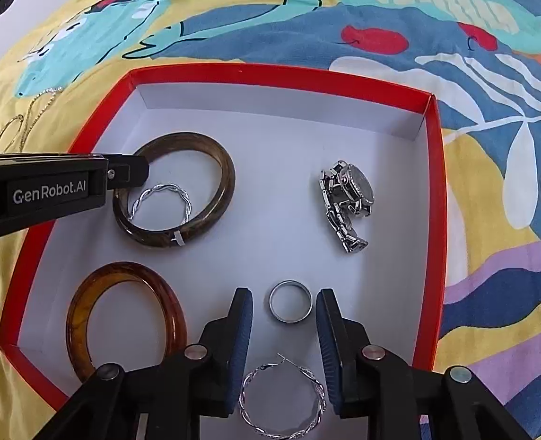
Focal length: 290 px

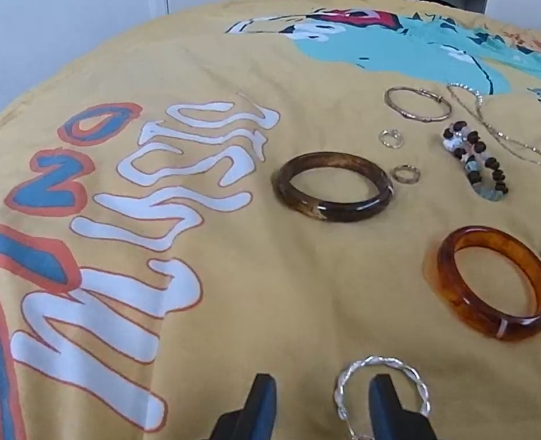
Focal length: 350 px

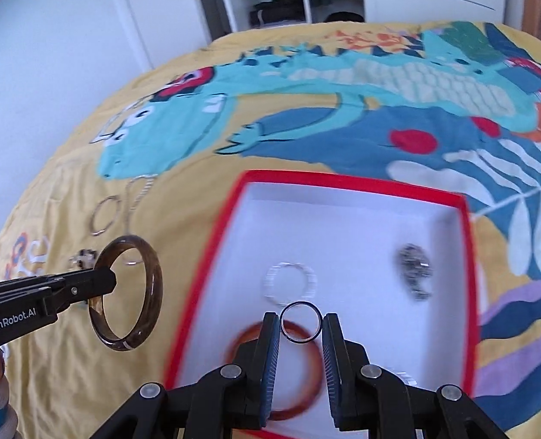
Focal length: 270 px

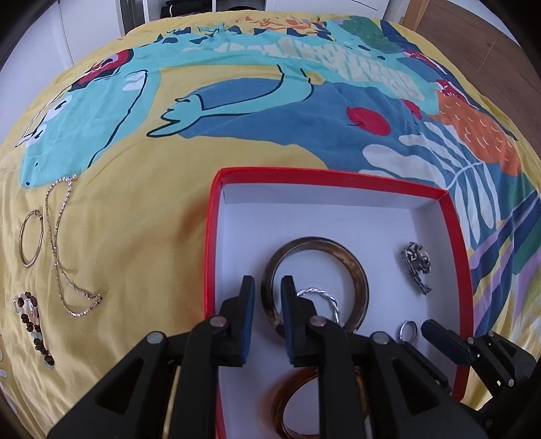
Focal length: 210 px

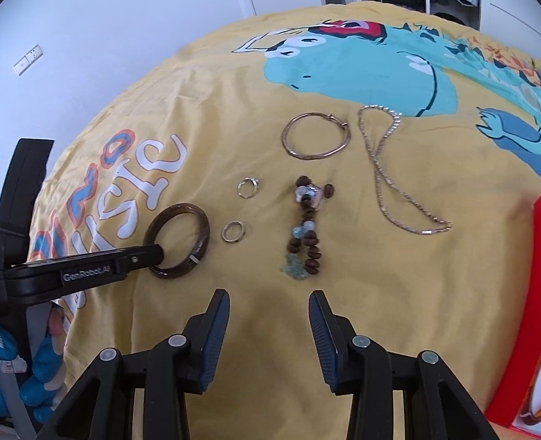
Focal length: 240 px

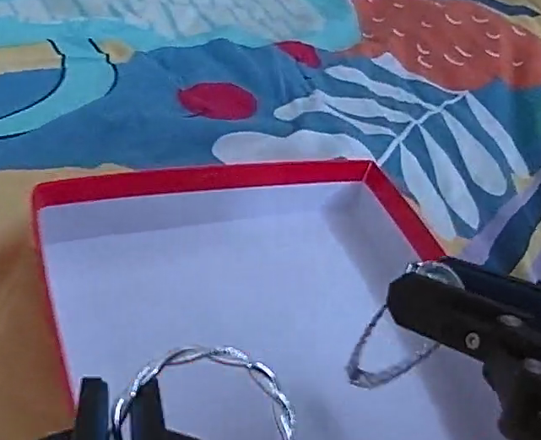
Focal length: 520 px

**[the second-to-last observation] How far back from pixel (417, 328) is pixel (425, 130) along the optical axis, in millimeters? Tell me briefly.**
Estimated 75 millimetres.

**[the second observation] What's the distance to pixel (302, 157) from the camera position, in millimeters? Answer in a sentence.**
That's 253 millimetres.

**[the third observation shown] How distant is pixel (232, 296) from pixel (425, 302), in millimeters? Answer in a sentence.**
It comes to 161 millimetres.

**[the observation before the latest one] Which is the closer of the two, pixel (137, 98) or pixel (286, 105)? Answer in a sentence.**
It looks like pixel (286, 105) is nearer.

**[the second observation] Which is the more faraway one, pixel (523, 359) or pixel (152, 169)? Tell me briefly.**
Probably pixel (152, 169).

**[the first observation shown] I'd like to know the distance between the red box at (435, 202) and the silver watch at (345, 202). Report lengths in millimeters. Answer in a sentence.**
That's roughly 44 millimetres.

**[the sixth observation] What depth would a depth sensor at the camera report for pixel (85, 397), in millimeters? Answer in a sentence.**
Its depth is about 102 millimetres.

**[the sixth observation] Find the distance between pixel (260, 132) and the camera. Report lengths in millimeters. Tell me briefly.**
Roughly 374 millimetres from the viewpoint.

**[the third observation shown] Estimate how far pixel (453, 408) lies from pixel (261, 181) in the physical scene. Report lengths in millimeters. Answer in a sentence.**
It comes to 231 millimetres.

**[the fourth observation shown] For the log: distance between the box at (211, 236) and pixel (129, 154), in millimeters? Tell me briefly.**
Somewhere around 141 millimetres.

